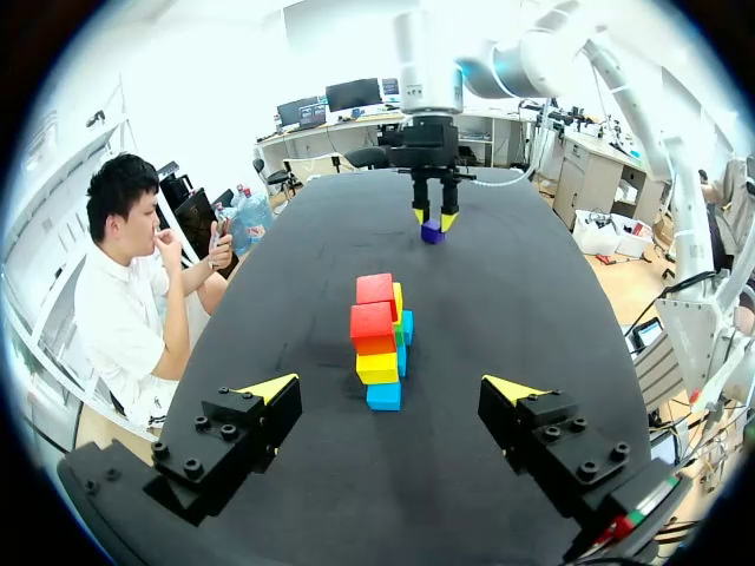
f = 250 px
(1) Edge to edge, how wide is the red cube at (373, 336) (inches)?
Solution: About 1.2 inches.
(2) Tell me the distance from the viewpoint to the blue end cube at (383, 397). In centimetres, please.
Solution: About 22.3 centimetres.
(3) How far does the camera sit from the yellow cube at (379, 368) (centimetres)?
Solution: About 18.5 centimetres.
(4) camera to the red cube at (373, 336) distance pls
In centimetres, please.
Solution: About 17.6 centimetres.
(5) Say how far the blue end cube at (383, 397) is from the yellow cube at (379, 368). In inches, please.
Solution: About 2.3 inches.
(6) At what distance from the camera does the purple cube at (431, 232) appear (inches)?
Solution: About 16.3 inches.
